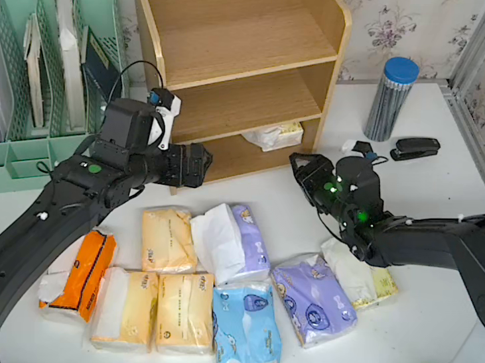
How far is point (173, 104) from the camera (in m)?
0.757
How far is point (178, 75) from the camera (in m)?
0.799
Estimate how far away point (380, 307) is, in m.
0.863
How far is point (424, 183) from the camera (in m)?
1.079
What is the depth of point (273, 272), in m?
0.878
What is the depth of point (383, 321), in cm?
85.1
